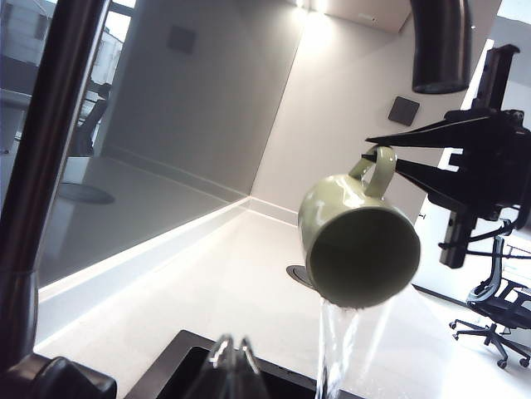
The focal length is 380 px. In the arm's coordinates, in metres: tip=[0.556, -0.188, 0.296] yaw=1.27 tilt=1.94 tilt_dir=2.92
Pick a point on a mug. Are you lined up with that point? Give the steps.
Mug: at (360, 243)
Where the gripper would land if lowered straight down: below the picture
Error right in the picture ≈ 0.098 m
Error up in the picture ≈ 0.261 m
Picture right, in the arm's axes = (cos(yaw), sin(yaw)) = (cos(1.27), sin(1.27)) = (0.296, 0.955)
Picture up, in the arm's axes = (-sin(yaw), cos(yaw)) = (-0.955, 0.296)
Move = error right · picture right + error up · picture up = 0.098 · (0.296, 0.955) + 0.261 · (-0.955, 0.296) = (-0.220, 0.171) m
New position = tip + move = (0.556, -0.188) + (-0.220, 0.171) = (0.336, -0.017) m
Length of the move = √((-0.220)² + 0.171²) = 0.279 m
Lined up (within 0.02 m)? 0.279 ≥ 0.02, so no
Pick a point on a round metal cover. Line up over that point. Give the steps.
Round metal cover: at (81, 193)
Where the gripper would land if lowered straight down: below the picture
Error right in the picture ≈ -0.196 m
Error up in the picture ≈ 0.322 m
Picture right, in the arm's axes = (cos(yaw), sin(yaw)) = (cos(1.27), sin(1.27)) = (0.296, 0.955)
Picture up, in the arm's axes = (-sin(yaw), cos(yaw)) = (-0.955, 0.296)
Move = error right · picture right + error up · picture up = -0.196 · (0.296, 0.955) + 0.322 · (-0.955, 0.296) = (-0.366, -0.092) m
New position = tip + move = (0.556, -0.188) + (-0.366, -0.092) = (0.190, -0.280) m
Length of the move = √((-0.366)² + (-0.092)²) = 0.377 m
Lined up before the move (within 0.02 m)? 0.377 ≥ 0.02, so no
